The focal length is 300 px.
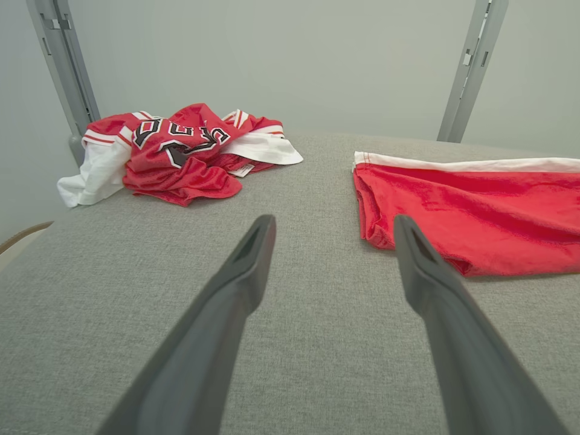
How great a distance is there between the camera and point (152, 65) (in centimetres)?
78.8

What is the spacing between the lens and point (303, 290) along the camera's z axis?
9.43 inches

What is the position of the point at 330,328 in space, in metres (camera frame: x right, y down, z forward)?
(0.030, 0.082, 0.217)

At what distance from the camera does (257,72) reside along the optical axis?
2.509ft

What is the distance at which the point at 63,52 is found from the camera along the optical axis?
2.416 feet

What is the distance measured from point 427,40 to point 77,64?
2.890ft

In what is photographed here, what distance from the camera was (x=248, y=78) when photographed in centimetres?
77.7

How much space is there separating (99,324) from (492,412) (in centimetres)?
25.1

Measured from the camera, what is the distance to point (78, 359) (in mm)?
210

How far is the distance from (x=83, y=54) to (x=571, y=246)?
3.489ft

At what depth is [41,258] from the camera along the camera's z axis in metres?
0.284

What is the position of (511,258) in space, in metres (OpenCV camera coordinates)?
(0.190, 0.036, 0.233)

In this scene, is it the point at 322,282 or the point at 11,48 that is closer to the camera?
the point at 322,282

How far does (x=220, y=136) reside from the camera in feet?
1.115

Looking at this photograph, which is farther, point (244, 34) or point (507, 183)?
point (244, 34)

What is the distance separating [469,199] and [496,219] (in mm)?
32

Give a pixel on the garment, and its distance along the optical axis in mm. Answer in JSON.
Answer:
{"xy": [512, 208], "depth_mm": 263}

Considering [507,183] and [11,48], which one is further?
[11,48]
